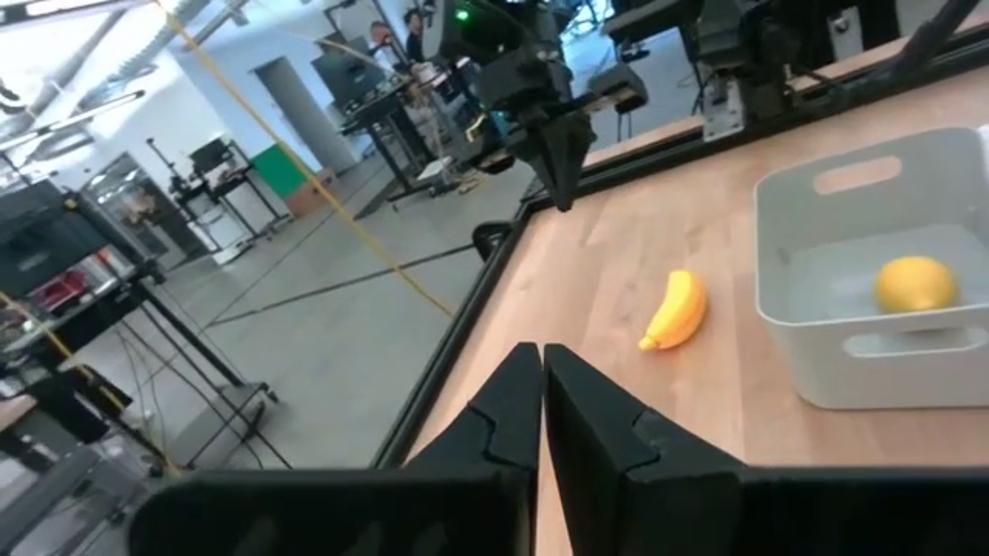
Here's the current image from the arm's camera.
Which horizontal direction in the camera image points from the banana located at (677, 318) toward the yellow lemon: left or right?
A. left B. right
=> B. right
If the robot kept only the left half of the image, would the yellow lemon still be visible?
A. no B. yes
=> A. no
Laying a cloth over one half of the frame, right or left, which half leaves the banana covered?
A. right B. left
=> A. right
